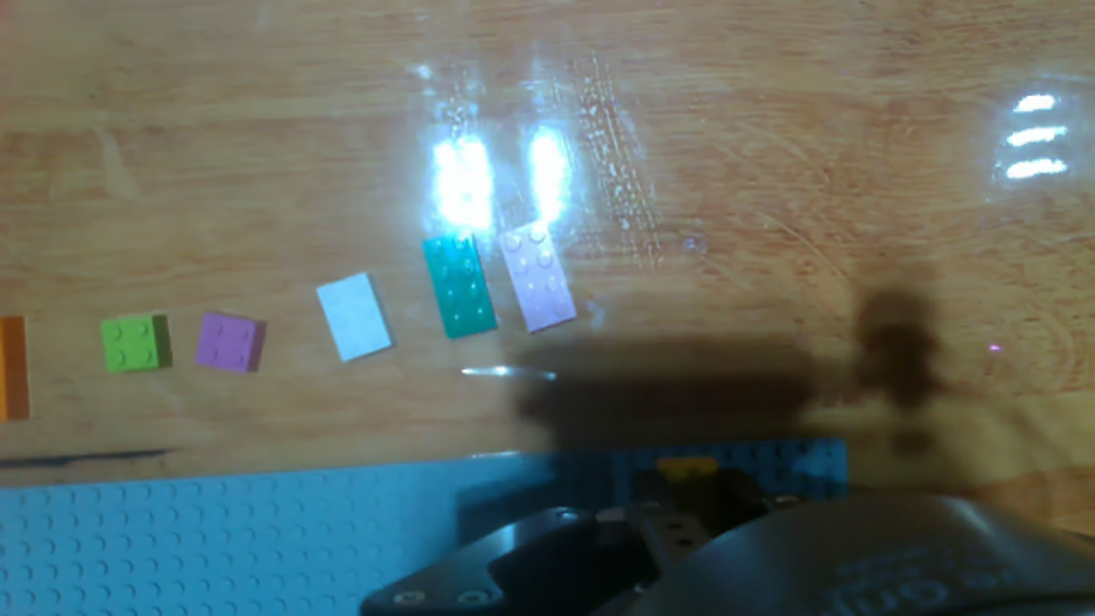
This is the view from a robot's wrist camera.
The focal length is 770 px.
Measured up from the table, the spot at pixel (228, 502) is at 0.0 centimeters.
